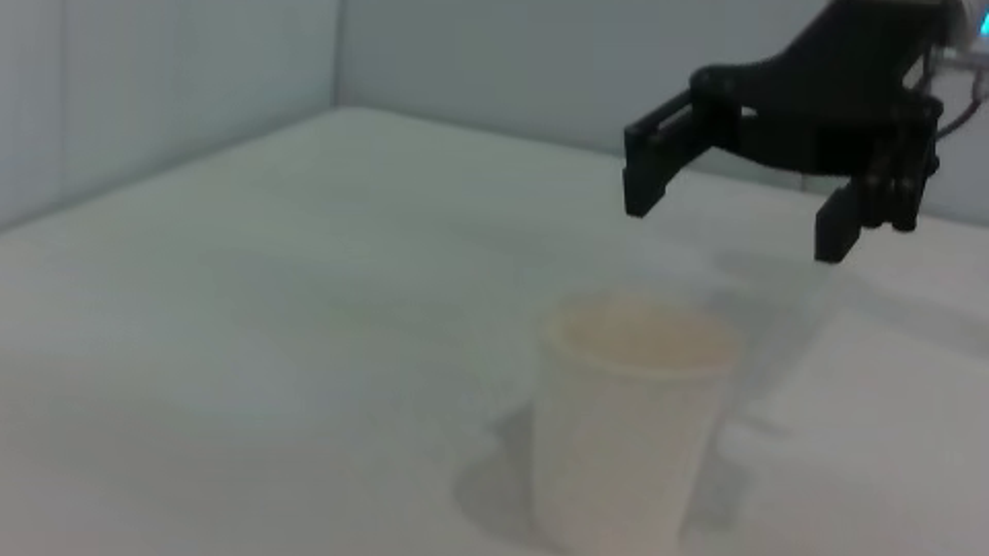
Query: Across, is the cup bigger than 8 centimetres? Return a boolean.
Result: False
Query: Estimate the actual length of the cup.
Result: 10.1 centimetres
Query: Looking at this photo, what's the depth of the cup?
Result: 42.4 centimetres
